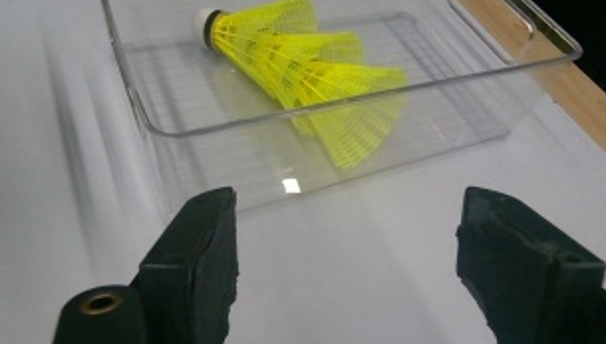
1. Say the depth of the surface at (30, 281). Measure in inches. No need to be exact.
8
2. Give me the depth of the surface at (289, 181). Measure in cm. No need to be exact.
24
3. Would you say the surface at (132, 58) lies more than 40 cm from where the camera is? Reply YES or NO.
NO
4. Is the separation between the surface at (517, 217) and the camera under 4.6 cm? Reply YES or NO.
NO
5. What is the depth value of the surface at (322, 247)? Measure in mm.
238
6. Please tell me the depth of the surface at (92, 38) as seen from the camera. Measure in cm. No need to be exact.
30
